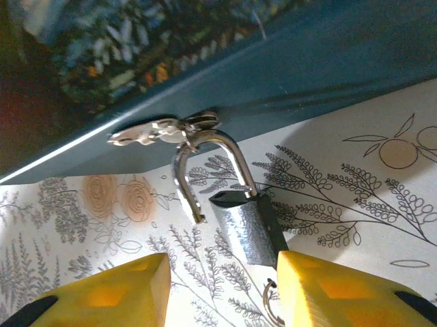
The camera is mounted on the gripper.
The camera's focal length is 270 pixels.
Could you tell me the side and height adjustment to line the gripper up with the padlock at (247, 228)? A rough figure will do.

Right by 9 mm, up by 5 mm.

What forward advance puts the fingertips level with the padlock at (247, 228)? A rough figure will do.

13 mm.

